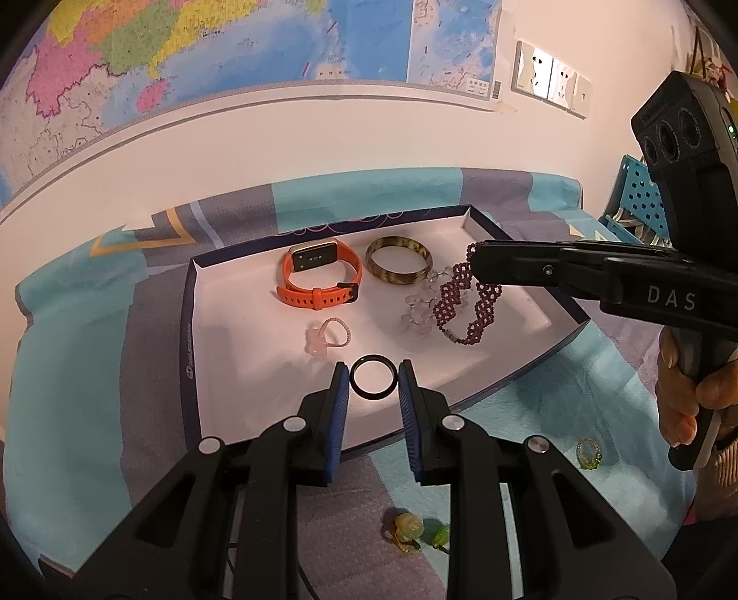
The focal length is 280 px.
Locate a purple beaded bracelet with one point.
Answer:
(466, 300)

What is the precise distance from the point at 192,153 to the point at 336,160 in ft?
0.54

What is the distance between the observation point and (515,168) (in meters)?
0.40

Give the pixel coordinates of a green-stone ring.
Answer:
(589, 455)

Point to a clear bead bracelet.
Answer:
[418, 309]

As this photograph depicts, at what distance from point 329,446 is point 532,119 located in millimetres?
511

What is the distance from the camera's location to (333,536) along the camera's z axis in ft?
0.36

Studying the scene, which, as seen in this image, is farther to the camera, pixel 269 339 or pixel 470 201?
pixel 470 201

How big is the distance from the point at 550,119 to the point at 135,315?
64.6 centimetres

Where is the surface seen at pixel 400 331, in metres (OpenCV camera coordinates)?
(0.021, 0.025, 0.208)

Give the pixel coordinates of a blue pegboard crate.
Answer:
[641,208]

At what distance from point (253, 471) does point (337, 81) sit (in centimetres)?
32.2

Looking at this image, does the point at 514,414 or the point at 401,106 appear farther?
the point at 401,106

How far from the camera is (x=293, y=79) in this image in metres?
0.21

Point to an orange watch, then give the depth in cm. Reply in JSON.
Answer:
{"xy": [318, 275], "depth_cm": 24.3}

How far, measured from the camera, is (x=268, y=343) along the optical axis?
191 millimetres

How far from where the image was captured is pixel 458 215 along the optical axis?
0.996ft

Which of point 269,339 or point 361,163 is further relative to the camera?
point 361,163

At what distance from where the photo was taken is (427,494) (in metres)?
0.13

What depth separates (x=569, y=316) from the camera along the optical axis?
8.16 inches

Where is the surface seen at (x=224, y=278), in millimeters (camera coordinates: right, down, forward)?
(-131, -17, 229)

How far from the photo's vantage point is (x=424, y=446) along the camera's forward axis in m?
0.07

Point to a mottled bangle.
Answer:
(399,264)
